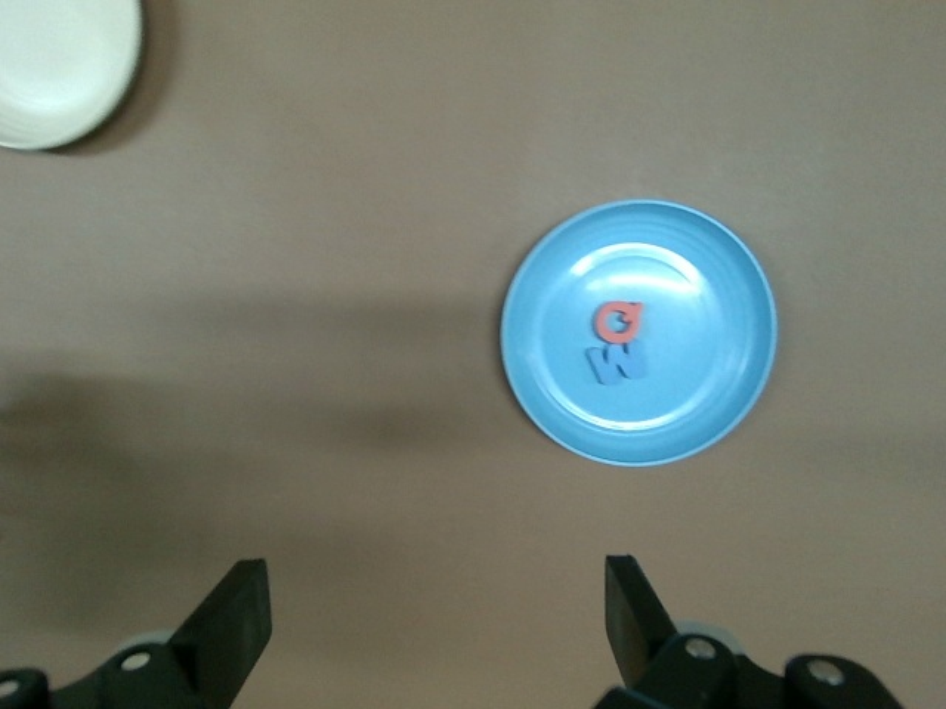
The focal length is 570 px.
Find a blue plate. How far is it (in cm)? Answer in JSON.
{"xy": [639, 336], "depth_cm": 43.6}
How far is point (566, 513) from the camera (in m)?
0.471
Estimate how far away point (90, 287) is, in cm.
48.1
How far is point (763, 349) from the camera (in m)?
0.414
